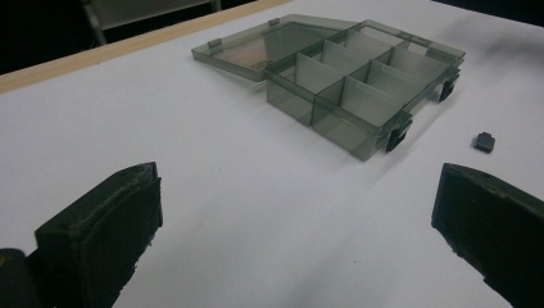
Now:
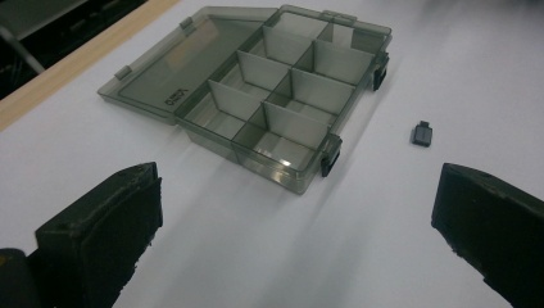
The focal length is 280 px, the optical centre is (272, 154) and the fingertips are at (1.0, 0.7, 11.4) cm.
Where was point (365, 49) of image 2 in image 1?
[439, 61]
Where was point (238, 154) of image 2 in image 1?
[315, 112]
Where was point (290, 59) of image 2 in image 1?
[372, 54]
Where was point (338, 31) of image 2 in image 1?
[412, 48]
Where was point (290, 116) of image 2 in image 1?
[369, 91]
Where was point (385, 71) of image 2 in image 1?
[453, 86]
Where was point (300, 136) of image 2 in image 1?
[371, 115]
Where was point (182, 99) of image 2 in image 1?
[268, 65]
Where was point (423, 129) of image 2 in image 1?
[486, 137]
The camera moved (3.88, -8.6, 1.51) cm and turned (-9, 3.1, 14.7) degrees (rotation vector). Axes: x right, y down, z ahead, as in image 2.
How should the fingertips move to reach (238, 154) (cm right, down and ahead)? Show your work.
Same point in image 1: (315, 112)
Lens distortion: small
Without the rotation = (315, 112) rotated by (9, -3.1, -14.7) degrees = (283, 58)
Shift in y = 58 - 154 = -96 px
Pixels from centre = 58 - 154 = -96 px
Depth = (focal length * move down - pixels from centre * move ahead) / shift = (280 * (-8.6) - (-96) * 1.51) / (-96) = (-2408 - (-144.96)) / (-96) = -2263.04 / (-96) = 23.6 cm
Right of the camera = (x - centre x) * depth / focal length = (238 - 272) * 23.6 / 280 = -2.9 cm
Down from the camera = (y - centre y) * depth / focal length = (154 - 154) * 23.6 / 280 = 0.0 cm
From the fingertips = (right, down, depth) - fingertips = (-2.9, 0.0, 23.6) - (1.0, 0.7, 11.4) = (-3.9, -0.7, 12.2) cm
Would the fingertips close on that exact spot? no
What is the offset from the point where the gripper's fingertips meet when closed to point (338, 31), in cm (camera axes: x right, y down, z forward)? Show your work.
Same point in image 1: (412, 48)
Lens distortion: small
Without the rotation = (412, 48) rotated by (9, -3.1, -14.7) degrees = (366, -36)
Shift in y = -36 - 31 = -67 px
Pixels from centre = -36 - 154 = -190 px
Depth = (focal length * move down - pixels from centre * move ahead) / shift = (280 * (-8.6) - (-190) * 1.51) / (-67) = (-2408 - (-286.9)) / (-67) = -2121.1 / (-67) = 31.7 cm
Right of the camera = (x - centre x) * depth / focal length = (338 - 272) * 31.7 / 280 = 7.5 cm
Down from the camera = (y - centre y) * depth / focal length = (31 - 154) * 31.7 / 280 = -13.9 cm
From the fingertips = (right, down, depth) - fingertips = (7.5, -13.9, 31.7) - (1.0, 0.7, 11.4) = (6.5, -14.6, 20.3) cm
Would the fingertips close on that exact spot? no
